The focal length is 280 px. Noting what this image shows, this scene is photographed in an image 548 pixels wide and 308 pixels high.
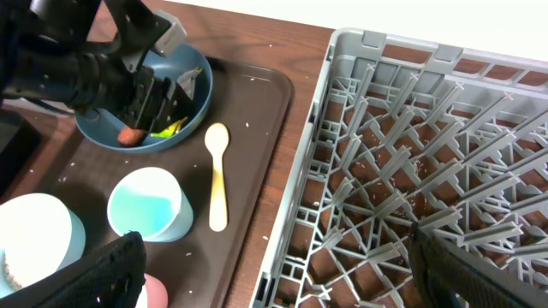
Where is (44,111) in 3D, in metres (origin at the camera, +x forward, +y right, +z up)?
(0.443, -0.365, 0.066)

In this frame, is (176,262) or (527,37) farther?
(527,37)

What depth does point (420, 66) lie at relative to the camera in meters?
0.380

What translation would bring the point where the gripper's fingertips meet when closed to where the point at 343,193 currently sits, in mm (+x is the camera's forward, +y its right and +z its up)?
(219, 82, -12)

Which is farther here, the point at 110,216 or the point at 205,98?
the point at 205,98

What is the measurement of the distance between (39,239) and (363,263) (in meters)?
0.402

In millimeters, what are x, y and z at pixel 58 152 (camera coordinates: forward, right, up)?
(407, -315, 0)

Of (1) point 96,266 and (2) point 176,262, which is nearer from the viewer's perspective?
(1) point 96,266

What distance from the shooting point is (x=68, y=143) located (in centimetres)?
41.5

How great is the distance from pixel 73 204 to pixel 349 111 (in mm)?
412

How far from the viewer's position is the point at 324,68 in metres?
0.337

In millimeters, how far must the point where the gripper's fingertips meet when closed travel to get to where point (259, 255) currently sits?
259

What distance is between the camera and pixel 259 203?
1.201 ft

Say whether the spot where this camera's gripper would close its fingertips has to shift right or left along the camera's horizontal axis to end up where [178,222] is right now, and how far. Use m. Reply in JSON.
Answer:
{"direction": "left", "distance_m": 0.099}

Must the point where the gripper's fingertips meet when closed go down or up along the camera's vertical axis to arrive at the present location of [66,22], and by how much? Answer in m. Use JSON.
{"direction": "up", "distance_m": 0.140}

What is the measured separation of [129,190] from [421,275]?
0.965 ft

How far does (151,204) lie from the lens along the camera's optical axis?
327mm

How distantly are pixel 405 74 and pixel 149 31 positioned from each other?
341 mm

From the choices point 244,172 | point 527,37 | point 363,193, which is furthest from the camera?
point 527,37

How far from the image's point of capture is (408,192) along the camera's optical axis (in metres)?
0.364

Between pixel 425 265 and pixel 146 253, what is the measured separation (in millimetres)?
338

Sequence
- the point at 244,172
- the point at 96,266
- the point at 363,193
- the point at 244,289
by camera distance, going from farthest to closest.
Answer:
1. the point at 244,172
2. the point at 363,193
3. the point at 244,289
4. the point at 96,266

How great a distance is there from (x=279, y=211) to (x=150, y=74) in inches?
8.07

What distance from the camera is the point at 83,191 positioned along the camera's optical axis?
1.255 ft

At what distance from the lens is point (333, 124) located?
400mm

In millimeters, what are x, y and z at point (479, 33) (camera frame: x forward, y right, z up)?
(438, 332, 190)

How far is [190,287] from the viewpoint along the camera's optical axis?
324 millimetres
